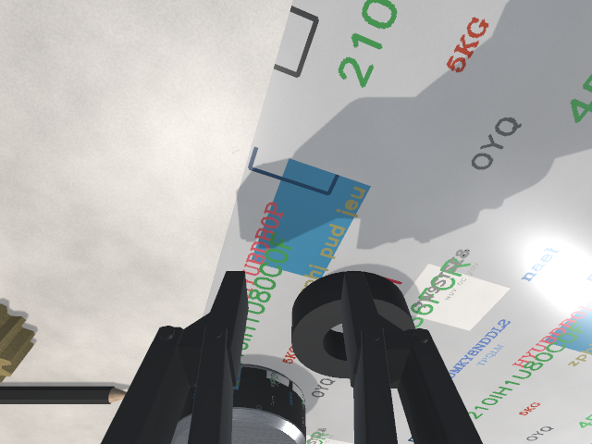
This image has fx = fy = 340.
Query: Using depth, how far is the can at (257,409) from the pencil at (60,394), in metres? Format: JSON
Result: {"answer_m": 0.137}
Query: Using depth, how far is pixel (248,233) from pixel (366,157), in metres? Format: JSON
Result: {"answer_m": 0.065}
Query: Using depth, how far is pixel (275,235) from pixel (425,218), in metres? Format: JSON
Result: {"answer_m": 0.071}
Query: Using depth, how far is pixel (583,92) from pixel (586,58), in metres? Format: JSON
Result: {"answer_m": 0.012}
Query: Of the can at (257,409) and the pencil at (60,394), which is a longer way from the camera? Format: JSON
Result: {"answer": "pencil"}
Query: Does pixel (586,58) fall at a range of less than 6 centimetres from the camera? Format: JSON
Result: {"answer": false}
